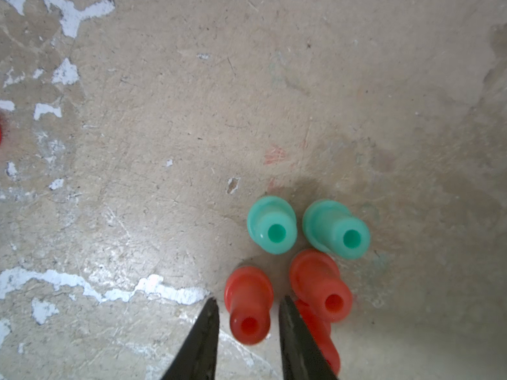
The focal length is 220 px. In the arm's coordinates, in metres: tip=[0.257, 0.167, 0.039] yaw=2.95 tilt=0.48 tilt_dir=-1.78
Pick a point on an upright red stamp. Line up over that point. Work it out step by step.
Upright red stamp: at (249, 314)
Going straight down, the gripper lands at: (248, 309)
Gap right in the image ≈ 0.000 m
Gap up in the image ≈ 0.000 m
Image right, in the arm's axes = (cos(yaw), sin(yaw)) = (cos(2.95), sin(2.95)) = (-0.982, 0.190)
Image up, in the arm's axes = (-sin(yaw), cos(yaw)) = (-0.190, -0.982)
Move = gap right * image right + gap up * image up = 0.000 * (-0.982, 0.190) + 0.000 * (-0.190, -0.982) = (0.000, 0.000) m
Goal = tip + move = (0.257, 0.167) + (0.000, 0.000) = (0.257, 0.167) m
Length of the move = sqrt(0.000^2 + 0.000^2) = 0.000 m
Already lined up (within 0.02 m)? 0.000 < 0.02, so yes
